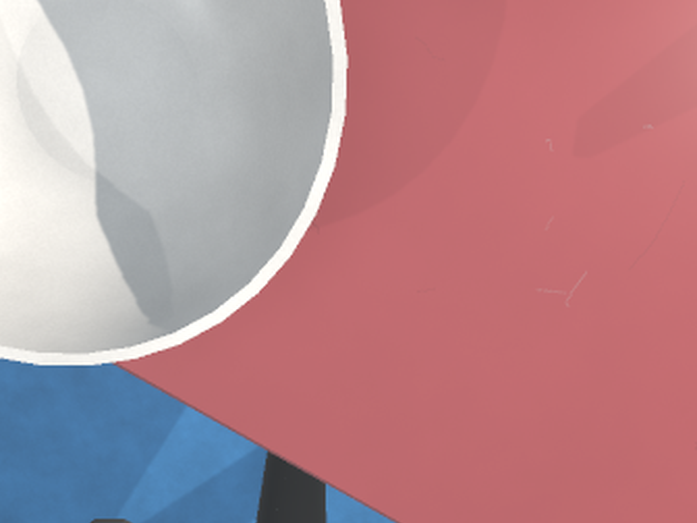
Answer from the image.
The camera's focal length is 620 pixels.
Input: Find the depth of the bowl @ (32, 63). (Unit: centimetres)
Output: 17 cm
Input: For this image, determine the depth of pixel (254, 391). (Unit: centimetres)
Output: 20 cm
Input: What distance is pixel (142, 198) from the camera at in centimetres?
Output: 18 cm
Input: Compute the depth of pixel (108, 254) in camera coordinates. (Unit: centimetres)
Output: 17 cm
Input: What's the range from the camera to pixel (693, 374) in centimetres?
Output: 20 cm
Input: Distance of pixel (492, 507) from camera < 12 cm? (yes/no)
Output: No
